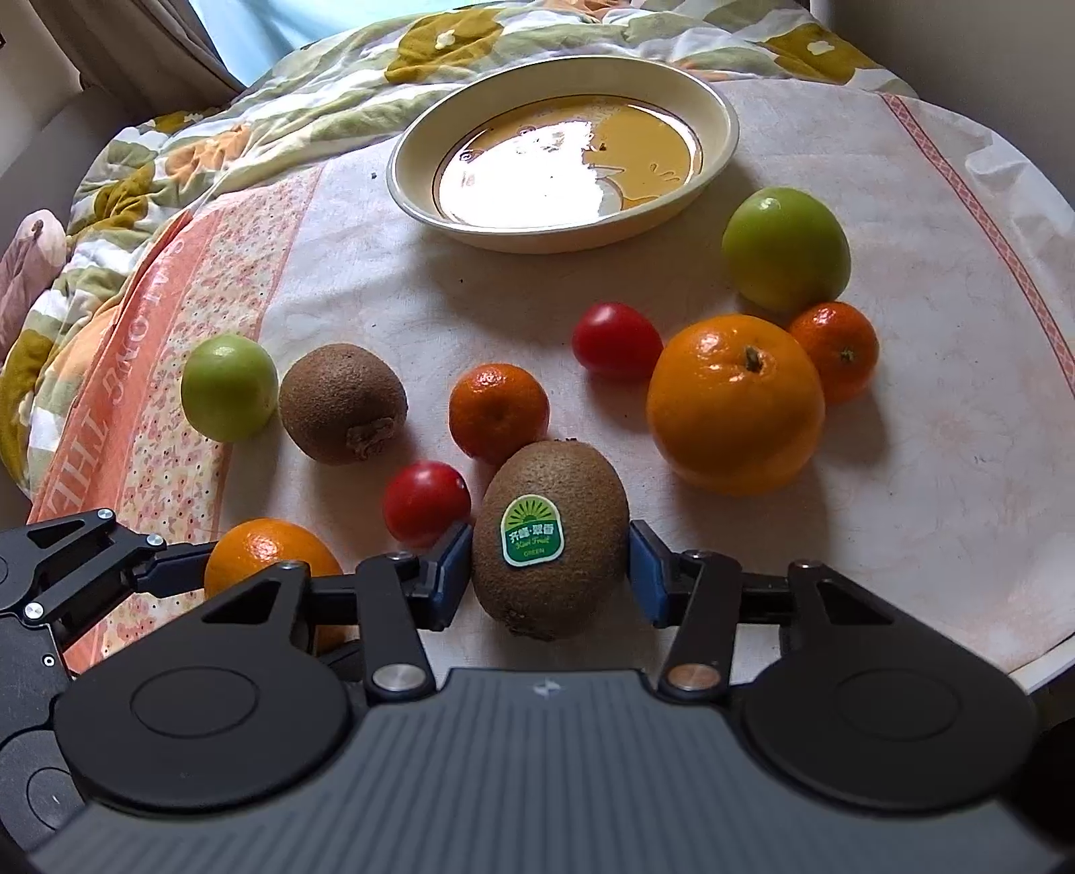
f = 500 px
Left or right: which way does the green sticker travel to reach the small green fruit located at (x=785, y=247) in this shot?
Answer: right
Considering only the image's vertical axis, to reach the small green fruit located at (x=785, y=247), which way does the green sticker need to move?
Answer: up
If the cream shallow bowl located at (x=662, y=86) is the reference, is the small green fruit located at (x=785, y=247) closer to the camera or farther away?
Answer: closer
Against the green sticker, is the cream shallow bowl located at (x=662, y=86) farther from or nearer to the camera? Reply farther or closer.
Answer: farther
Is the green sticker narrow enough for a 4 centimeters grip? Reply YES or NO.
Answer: YES
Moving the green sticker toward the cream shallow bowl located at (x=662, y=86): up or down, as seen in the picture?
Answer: up
